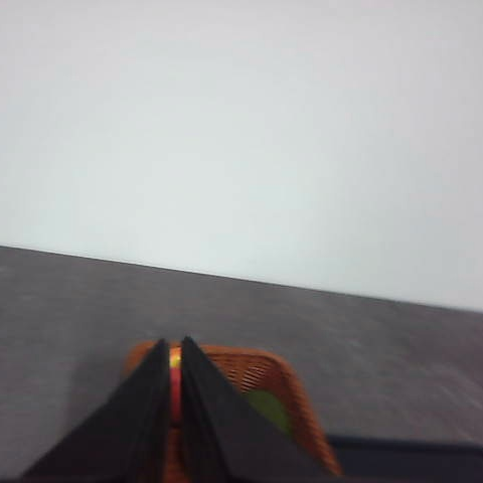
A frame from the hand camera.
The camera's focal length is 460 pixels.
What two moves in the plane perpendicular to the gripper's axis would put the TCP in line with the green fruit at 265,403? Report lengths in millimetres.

92 mm to the right, 251 mm down

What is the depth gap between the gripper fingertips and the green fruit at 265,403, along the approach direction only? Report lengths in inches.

11.1 in

